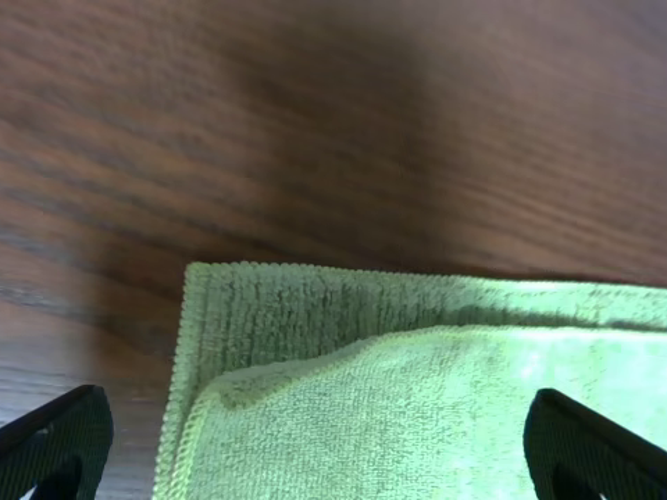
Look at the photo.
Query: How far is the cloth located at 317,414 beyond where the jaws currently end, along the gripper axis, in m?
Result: 0.04 m
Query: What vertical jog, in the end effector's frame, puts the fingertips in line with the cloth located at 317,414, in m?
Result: down by 0.04 m
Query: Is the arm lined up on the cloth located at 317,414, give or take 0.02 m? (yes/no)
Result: no
